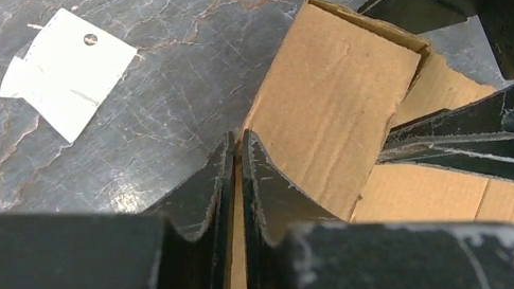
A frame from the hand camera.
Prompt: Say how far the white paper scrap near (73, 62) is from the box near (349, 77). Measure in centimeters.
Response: 15.7

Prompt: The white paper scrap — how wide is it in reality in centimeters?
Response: 5.1

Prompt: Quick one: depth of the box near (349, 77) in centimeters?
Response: 15.7

